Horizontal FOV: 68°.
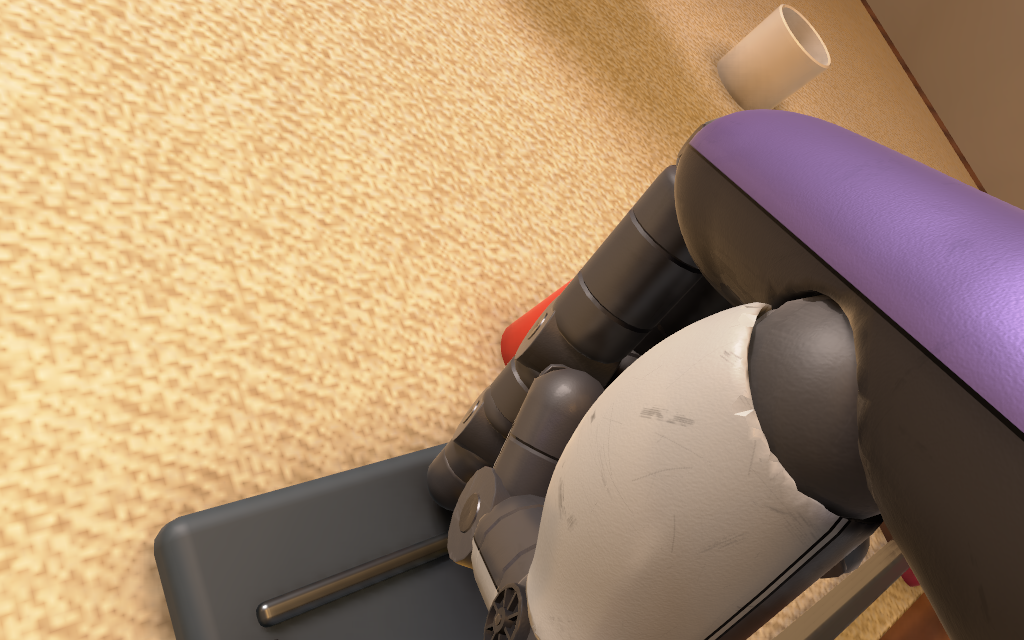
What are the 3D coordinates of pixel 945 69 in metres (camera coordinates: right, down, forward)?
(0.985, -0.569, 1.713)

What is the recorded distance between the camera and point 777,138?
169mm

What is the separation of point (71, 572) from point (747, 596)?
0.21 m

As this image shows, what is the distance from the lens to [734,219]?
0.535 ft

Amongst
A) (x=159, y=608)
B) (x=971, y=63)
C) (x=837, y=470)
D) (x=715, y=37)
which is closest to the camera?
(x=837, y=470)

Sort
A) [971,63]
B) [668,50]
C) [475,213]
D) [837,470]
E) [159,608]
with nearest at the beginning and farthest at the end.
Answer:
1. [837,470]
2. [159,608]
3. [475,213]
4. [668,50]
5. [971,63]

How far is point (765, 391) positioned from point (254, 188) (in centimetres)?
28.1

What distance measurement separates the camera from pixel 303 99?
0.39m

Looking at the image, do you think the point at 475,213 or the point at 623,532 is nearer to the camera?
the point at 623,532

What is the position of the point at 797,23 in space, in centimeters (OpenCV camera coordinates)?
(28.3, -29.4, 74.8)

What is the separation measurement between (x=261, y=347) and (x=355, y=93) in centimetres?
17.2

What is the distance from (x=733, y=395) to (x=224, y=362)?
229mm

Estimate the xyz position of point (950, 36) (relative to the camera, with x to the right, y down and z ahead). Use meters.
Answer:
(0.988, -0.639, 1.699)

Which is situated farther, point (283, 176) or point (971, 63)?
point (971, 63)

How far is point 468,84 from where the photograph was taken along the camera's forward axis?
19.04 inches

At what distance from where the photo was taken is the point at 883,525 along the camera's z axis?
545mm

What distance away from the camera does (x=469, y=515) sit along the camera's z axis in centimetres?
22.3

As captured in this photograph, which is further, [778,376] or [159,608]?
[159,608]

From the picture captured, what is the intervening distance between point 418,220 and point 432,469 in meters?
0.16

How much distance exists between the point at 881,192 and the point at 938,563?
65 mm

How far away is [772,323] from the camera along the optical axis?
131 mm

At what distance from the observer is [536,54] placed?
55.3cm

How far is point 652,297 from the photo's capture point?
0.741ft
